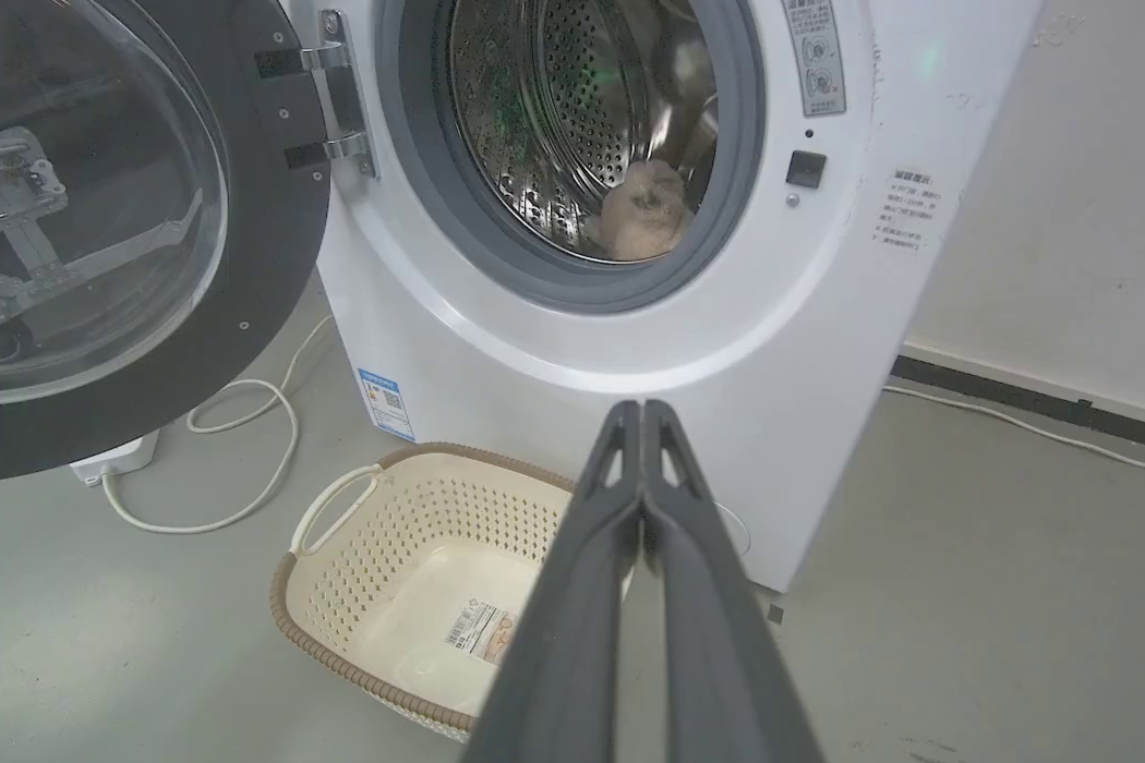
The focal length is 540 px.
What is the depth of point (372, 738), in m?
0.505
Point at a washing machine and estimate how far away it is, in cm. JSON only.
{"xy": [425, 130], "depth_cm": 49.6}
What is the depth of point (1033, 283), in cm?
80.1
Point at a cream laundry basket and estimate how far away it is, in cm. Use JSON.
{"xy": [400, 593], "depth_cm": 61.3}
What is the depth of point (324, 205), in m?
0.499
